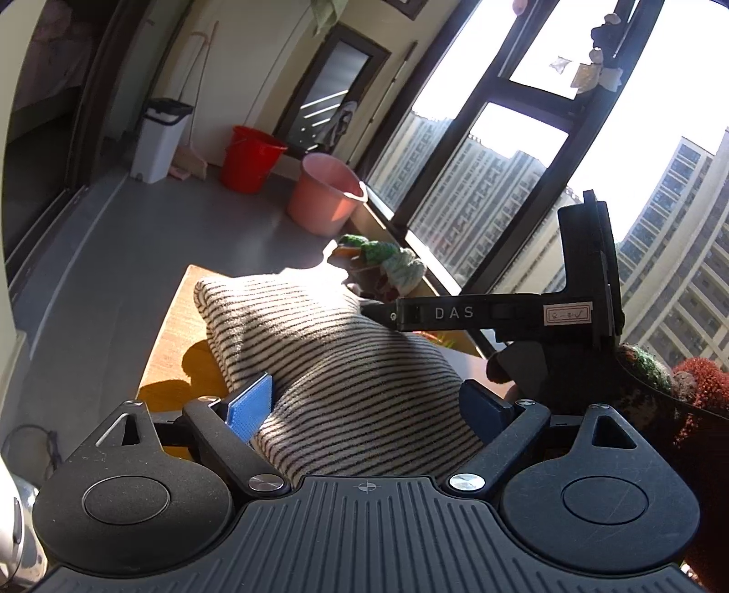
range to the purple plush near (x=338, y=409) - not in view
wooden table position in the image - (x=169, y=347)
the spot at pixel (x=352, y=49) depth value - 1.74 metres
